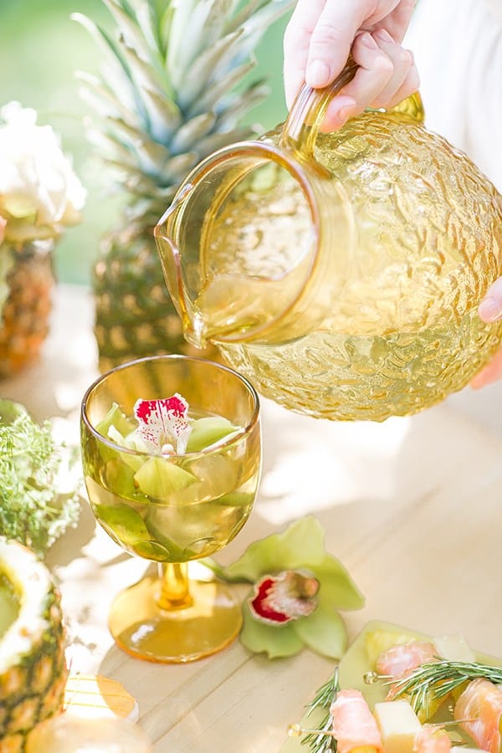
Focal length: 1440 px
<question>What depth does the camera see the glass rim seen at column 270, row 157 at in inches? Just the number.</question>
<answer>23.8</answer>
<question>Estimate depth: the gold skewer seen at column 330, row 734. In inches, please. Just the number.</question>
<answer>24.8</answer>
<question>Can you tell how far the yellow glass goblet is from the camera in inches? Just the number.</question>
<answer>25.5</answer>
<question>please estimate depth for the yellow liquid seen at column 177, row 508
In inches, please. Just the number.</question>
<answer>25.6</answer>
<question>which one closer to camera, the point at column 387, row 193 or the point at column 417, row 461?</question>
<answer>point at column 387, row 193</answer>
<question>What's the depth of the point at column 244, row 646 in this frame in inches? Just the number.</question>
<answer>28.1</answer>
